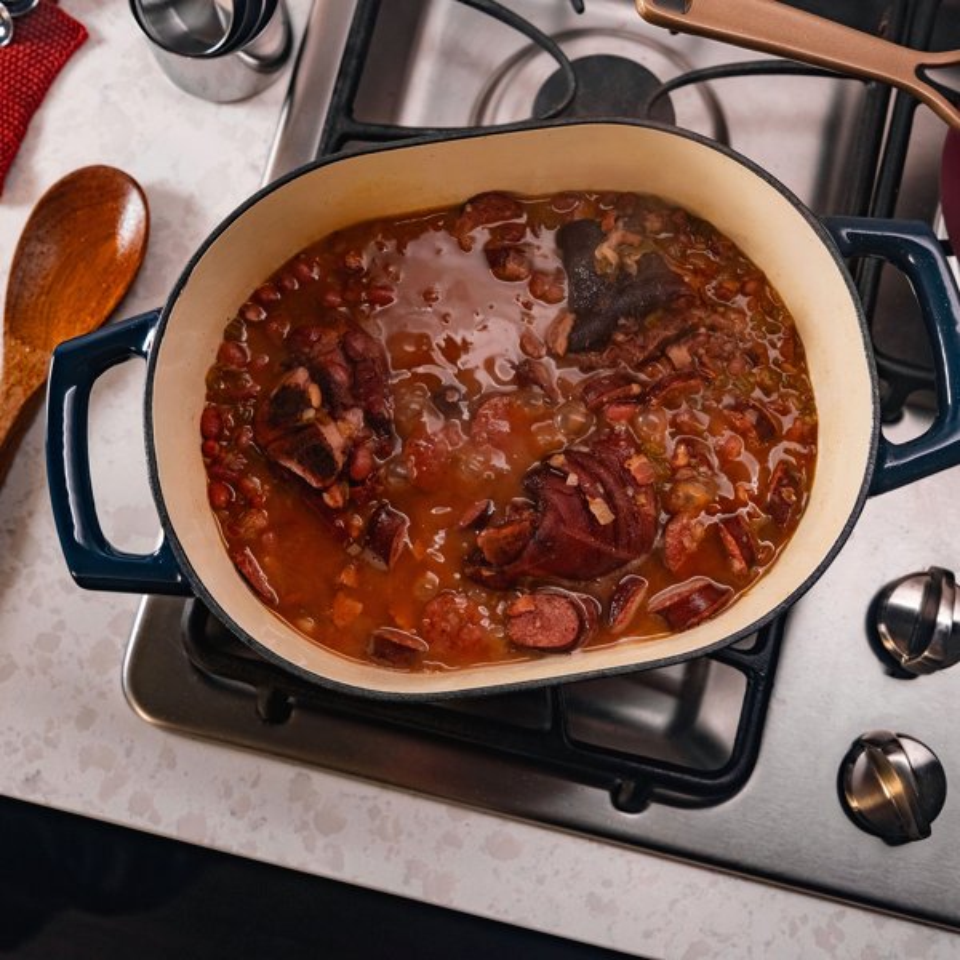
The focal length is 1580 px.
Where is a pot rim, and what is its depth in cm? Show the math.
Location: (541, 680)
Opposite edges: (151, 482), (874, 367)
Size in pixels = √((874 - 151)² + (482 - 367)²) = 732 px
True size ≈ 30.8 cm
Distance = focal length × true size / size in pixels = 1580 × 30.8 / 732 = 66.5 cm
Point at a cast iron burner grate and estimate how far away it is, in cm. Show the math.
Location: (514, 716)
Opposite edges: (192, 663), (759, 749)
Size in pixels = √((759 - 192)² + (749 - 663)²) = 573 px
True size ≈ 26.8 cm
Distance = focal length × true size / size in pixels = 1580 × 26.8 / 573 = 73.9 cm
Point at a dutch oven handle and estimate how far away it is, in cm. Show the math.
Location: (76, 464)
Opposite edges: (82, 336), (111, 589)
Size in pixels = √((111 - 82)² + (589 - 336)²) = 255 px
True size ≈ 10.7 cm
Distance = focal length × true size / size in pixels = 1580 × 10.7 / 255 = 66.3 cm
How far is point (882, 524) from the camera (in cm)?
79.2
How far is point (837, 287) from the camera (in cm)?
70.8
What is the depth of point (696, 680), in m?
0.792
